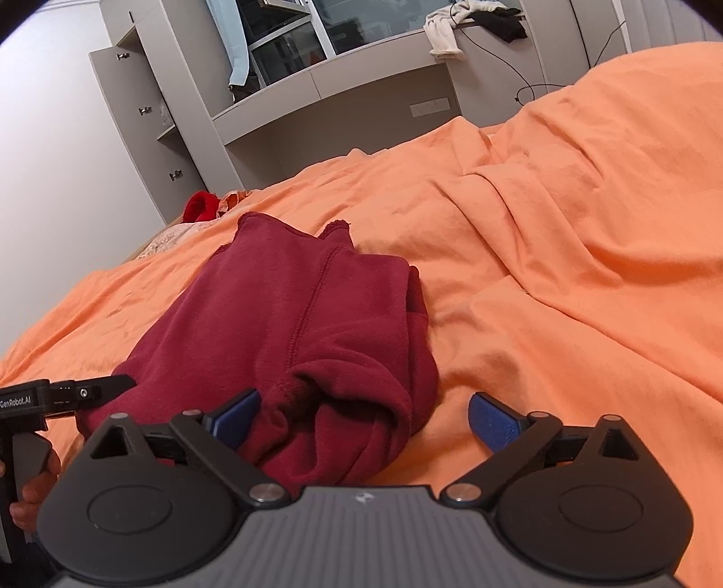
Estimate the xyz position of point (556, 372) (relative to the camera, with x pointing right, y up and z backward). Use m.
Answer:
(0.093, -0.028, -0.144)

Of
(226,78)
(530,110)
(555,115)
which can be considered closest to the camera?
(555,115)

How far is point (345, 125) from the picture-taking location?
2.064 metres

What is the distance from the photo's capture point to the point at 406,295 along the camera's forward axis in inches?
7.46

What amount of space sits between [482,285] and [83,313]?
84.6 centimetres

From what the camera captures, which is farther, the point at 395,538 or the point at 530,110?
the point at 530,110

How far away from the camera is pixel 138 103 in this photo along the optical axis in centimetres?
160.4

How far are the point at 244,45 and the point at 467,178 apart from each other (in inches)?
91.25

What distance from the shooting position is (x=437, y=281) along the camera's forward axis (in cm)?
26.4

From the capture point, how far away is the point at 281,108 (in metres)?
1.582

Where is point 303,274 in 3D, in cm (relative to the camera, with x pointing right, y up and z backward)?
(-4.2, 2.7, -21.8)

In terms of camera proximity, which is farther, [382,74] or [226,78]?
[226,78]

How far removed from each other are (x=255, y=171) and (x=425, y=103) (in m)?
1.228

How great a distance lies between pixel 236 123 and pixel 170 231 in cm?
102.4

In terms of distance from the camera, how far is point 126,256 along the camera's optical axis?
170.6 centimetres

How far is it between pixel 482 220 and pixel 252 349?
0.675 ft

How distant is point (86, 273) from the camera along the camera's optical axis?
143.3cm

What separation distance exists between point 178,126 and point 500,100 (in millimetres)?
1962

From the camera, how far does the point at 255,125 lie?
5.494 feet

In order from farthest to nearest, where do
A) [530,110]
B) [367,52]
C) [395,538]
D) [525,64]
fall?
1. [367,52]
2. [525,64]
3. [530,110]
4. [395,538]

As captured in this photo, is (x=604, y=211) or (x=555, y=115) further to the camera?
(x=555, y=115)

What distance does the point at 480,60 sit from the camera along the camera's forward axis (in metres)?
1.184

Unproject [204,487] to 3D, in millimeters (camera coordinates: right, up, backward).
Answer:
(-34, -36, -57)
